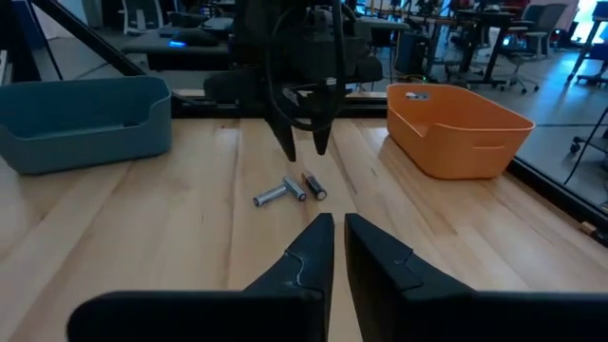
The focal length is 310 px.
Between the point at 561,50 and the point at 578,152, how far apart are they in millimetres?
3432

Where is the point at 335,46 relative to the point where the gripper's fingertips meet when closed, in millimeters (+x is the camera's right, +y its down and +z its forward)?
(13, -120, 138)

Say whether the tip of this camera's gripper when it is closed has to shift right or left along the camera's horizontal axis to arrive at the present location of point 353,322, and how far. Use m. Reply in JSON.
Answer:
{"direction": "right", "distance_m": 0.024}

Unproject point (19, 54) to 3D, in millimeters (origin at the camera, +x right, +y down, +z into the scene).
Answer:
(-438, -181, 468)

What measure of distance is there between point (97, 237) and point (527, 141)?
3235 mm

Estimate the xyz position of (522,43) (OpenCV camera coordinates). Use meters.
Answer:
(2.780, -1.677, 3.949)

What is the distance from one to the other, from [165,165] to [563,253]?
45.9 cm

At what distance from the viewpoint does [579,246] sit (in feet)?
1.024

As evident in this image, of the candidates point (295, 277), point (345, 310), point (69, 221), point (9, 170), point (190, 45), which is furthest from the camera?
point (190, 45)

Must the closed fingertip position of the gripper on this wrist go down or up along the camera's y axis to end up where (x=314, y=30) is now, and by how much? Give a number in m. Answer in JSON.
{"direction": "up", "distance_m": 0.141}

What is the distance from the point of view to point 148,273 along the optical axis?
254 millimetres

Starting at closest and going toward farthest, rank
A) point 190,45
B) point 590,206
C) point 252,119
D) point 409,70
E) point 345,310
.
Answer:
point 345,310 < point 590,206 < point 252,119 < point 190,45 < point 409,70

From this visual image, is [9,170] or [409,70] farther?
[409,70]

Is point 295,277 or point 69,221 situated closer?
point 295,277

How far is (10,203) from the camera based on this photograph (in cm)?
31.9

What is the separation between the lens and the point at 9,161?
1.148 feet

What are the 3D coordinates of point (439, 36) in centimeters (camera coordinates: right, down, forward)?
(190.3, -195.7, 440.2)

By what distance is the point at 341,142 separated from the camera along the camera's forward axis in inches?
19.63

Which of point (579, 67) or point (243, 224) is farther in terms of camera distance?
point (579, 67)

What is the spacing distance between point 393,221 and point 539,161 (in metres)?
2.656

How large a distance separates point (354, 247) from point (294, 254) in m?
0.020

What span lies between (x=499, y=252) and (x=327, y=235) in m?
0.287

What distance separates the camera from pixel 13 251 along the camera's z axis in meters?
0.265

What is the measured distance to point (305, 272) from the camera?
0.064 meters

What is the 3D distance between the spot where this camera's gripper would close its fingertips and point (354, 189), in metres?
0.277

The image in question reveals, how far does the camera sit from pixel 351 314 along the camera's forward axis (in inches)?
9.09

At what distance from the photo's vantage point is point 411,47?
421.7cm
